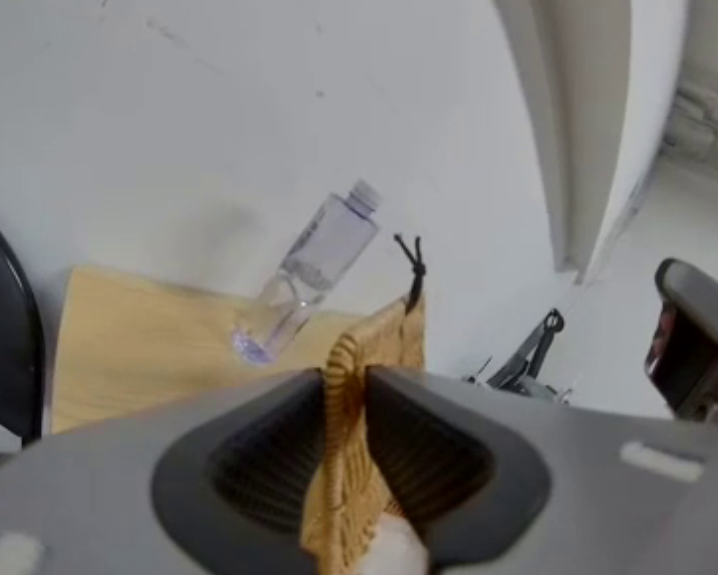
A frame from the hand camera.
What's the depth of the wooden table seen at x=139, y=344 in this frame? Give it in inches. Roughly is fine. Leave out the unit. 9
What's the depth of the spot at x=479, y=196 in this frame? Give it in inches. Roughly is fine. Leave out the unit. 24
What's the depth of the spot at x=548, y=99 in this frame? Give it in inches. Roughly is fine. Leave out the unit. 22
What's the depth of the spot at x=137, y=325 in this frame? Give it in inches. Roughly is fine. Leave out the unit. 10
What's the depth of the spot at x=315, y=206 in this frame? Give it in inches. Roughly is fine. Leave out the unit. 15
